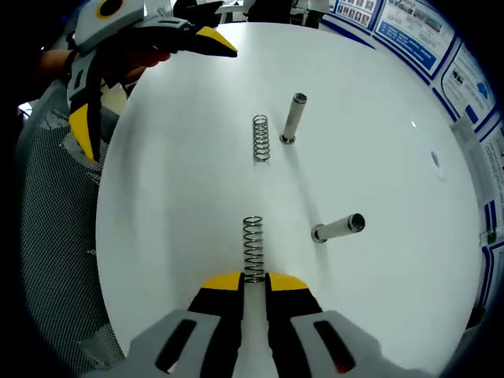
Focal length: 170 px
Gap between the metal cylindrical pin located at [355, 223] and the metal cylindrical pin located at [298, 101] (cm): 8.5 centimeters
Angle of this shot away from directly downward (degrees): 21 deg
